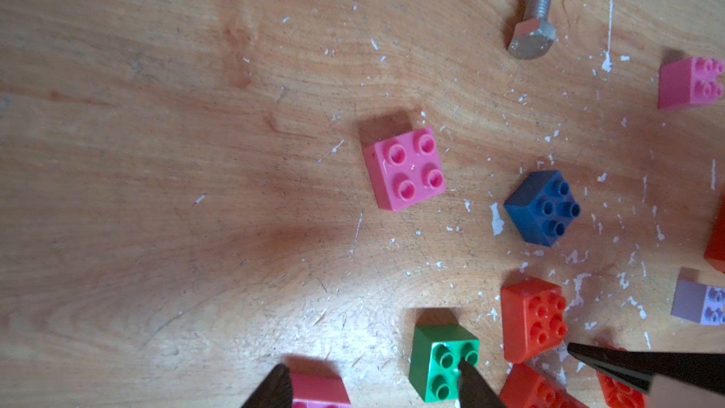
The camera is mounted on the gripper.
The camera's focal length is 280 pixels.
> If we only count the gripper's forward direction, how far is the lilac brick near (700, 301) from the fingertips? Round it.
5 inches.
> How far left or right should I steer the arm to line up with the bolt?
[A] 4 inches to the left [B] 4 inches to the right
B
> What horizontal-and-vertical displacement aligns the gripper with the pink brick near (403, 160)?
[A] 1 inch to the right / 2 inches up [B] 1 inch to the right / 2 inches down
A
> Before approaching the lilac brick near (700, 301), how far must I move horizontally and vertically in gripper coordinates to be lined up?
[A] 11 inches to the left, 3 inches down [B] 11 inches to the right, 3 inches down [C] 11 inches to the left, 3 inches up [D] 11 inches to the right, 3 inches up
B
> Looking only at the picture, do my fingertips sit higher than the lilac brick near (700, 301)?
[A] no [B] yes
A
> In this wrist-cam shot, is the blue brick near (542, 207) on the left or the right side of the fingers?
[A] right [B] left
A
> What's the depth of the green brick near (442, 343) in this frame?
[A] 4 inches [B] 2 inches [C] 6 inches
C
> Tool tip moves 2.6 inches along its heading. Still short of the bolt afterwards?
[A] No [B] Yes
B
